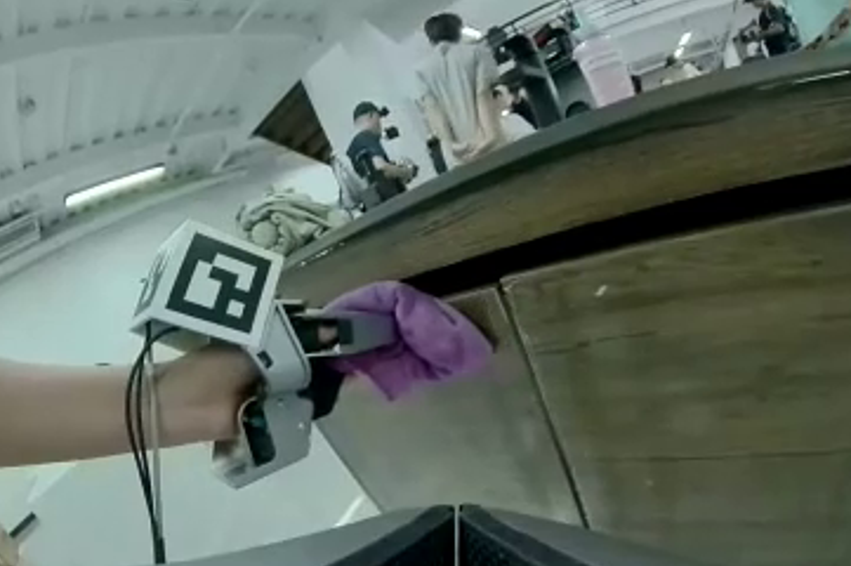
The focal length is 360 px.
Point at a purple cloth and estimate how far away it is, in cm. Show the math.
Location: (439, 345)
Endpoints: (391, 283), (425, 386)
Apparent span = √((425 − 391)² + (386 − 283)²) = 108 px
Actual span ≈ 10.1 cm
Depth = focal length × actual span ÷ apparent span = 360 × 10.1 ÷ 108 = 33.7 cm
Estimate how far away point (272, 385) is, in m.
0.20
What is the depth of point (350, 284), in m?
0.35
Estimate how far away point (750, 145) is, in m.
0.15
